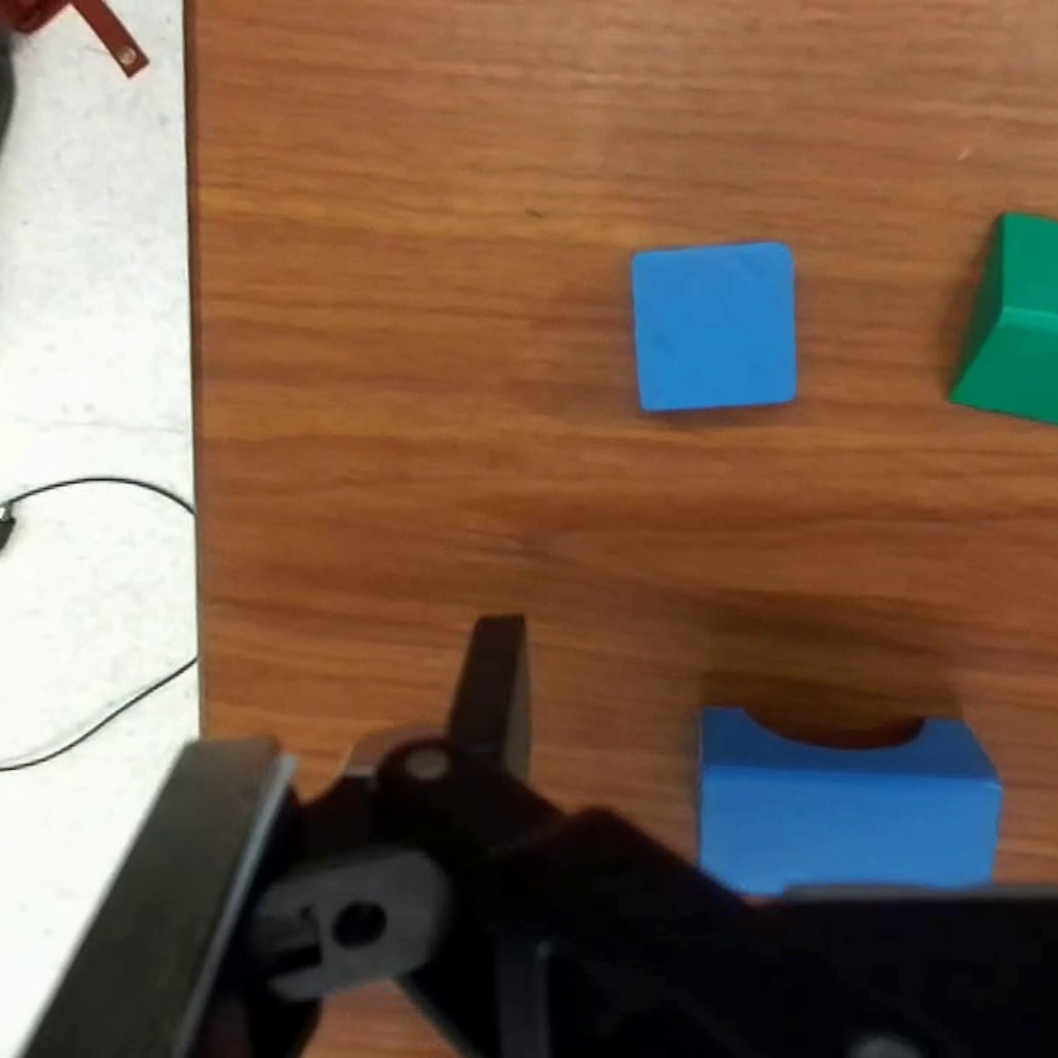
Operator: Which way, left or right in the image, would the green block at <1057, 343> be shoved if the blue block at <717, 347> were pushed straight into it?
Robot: Right.
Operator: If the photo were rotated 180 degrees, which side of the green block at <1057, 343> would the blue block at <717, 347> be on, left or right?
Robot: Right.
